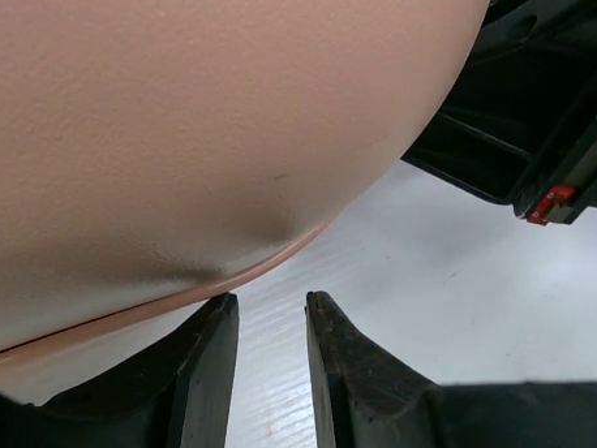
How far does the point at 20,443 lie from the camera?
0.037 m

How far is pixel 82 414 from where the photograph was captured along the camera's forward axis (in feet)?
0.207

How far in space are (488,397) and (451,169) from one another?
0.171m

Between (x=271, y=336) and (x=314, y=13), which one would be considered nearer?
(x=314, y=13)

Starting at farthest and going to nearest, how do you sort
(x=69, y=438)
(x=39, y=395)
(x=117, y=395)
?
1. (x=39, y=395)
2. (x=117, y=395)
3. (x=69, y=438)

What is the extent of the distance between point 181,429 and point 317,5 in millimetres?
69

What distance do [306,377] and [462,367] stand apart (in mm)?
96

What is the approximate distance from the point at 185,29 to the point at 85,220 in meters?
0.037

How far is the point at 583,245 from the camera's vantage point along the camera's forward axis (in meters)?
0.341

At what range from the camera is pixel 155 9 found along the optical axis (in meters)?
0.070

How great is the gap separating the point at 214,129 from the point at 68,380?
21.1 cm

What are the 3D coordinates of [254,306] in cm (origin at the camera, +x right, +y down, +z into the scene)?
(-2.3, 4.4, 26.9)

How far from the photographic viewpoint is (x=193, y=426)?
83mm

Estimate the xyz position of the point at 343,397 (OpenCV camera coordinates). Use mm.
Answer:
(7, 26, 74)

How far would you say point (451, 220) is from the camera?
31.5 centimetres

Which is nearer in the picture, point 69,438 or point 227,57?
point 69,438

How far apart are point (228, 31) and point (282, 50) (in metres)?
0.010

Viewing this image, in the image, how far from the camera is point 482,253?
317 millimetres

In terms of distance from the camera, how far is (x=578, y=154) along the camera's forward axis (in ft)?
0.531

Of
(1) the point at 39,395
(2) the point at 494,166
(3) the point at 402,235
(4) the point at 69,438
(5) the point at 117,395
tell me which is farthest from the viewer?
(3) the point at 402,235

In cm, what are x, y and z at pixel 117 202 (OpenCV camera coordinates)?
(-3.2, -0.4, 8.9)

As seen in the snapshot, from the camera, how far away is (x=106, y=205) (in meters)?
0.088

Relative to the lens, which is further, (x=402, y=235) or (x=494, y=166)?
(x=402, y=235)
